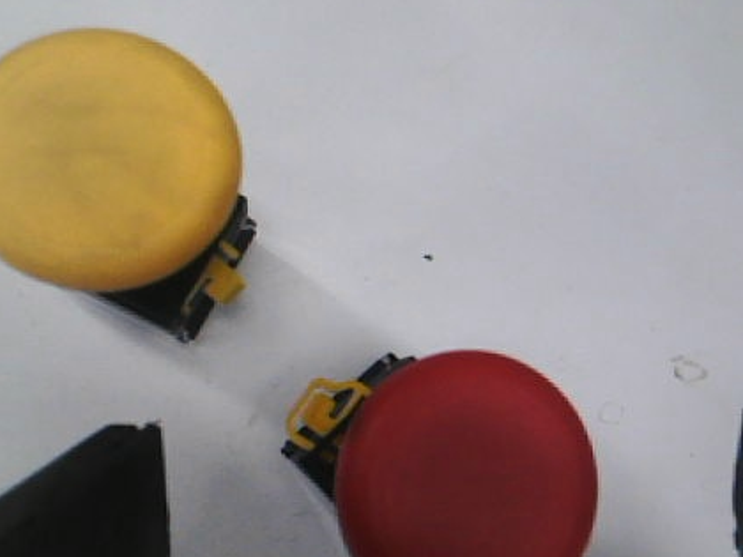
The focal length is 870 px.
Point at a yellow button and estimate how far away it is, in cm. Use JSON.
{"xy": [98, 145], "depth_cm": 12.2}
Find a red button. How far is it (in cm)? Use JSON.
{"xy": [467, 485], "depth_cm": 12.3}
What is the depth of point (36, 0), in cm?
19.9
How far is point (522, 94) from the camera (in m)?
0.222
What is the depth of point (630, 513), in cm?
20.7
